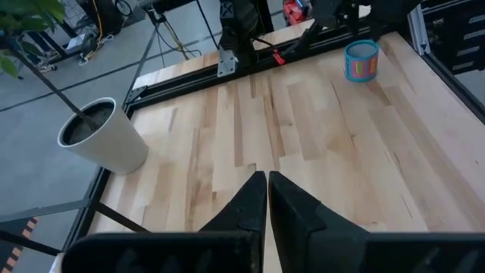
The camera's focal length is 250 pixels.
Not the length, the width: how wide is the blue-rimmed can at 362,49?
6.0 centimetres wide.

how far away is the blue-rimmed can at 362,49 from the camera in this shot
Estimated at 50.0 centimetres.

